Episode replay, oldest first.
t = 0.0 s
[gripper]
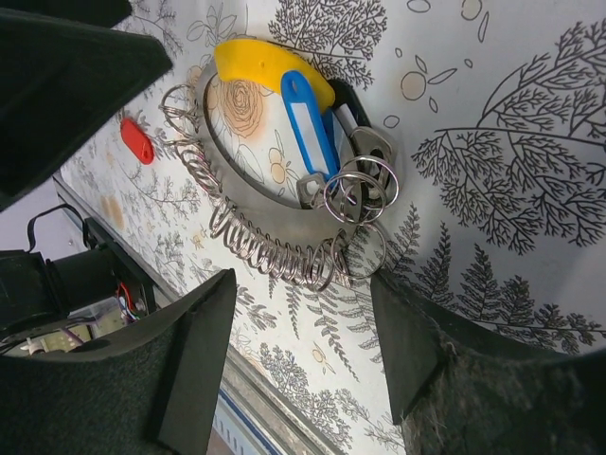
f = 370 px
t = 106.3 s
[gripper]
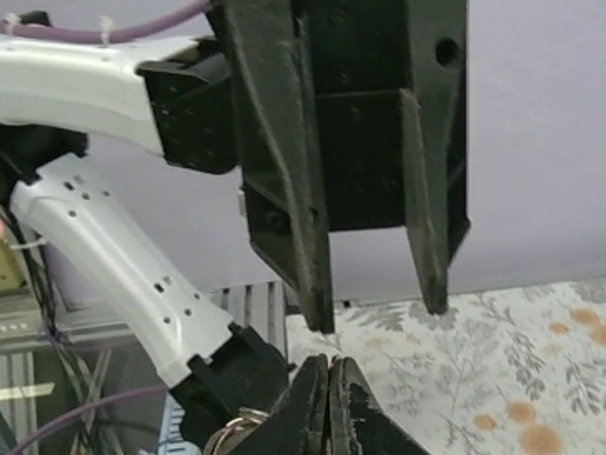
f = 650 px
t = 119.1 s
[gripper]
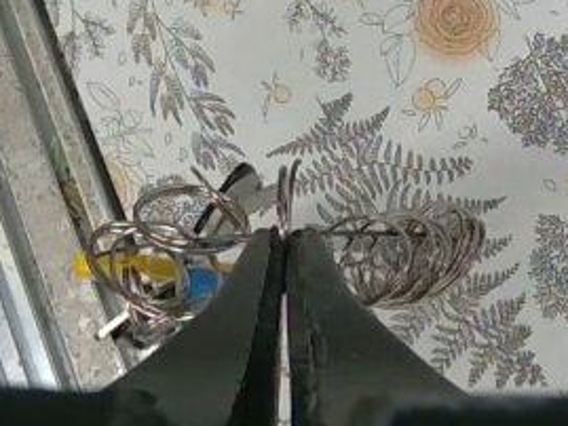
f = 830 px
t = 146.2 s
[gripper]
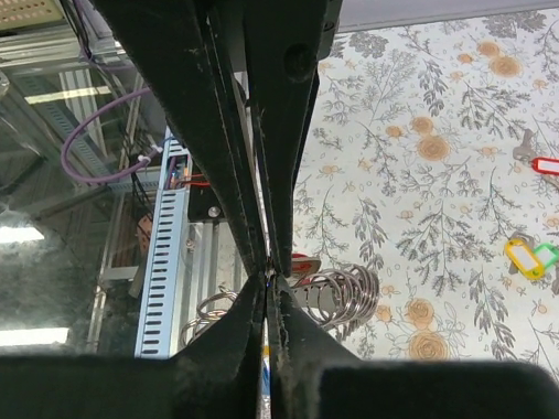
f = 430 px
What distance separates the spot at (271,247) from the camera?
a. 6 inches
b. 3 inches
a.
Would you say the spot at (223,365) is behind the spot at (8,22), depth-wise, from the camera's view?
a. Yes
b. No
b.
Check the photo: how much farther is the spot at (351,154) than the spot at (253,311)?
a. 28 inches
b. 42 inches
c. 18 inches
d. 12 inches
c.
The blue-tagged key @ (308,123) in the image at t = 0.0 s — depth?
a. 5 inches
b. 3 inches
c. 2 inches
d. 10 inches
a.
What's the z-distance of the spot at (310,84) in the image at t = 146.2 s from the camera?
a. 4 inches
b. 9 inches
a.
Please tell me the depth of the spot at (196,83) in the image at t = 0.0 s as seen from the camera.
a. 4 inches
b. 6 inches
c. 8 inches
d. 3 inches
c.
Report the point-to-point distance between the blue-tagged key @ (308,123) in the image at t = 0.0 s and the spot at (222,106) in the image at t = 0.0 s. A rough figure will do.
3 inches
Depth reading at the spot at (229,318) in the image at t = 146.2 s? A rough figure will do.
4 inches
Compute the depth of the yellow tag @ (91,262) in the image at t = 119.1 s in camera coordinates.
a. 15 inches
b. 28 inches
a.
